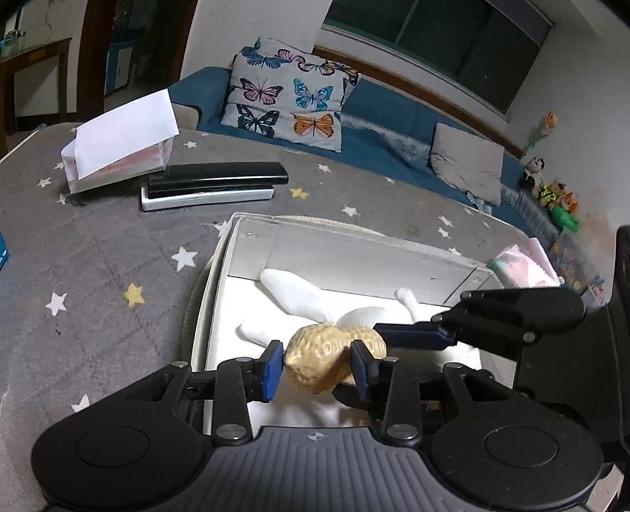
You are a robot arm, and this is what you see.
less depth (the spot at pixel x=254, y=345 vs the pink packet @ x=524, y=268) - the spot at pixel x=254, y=345
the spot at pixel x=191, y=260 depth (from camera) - 25.3 centimeters
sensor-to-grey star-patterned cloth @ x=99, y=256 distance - 21.8 centimeters
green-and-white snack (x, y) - not found
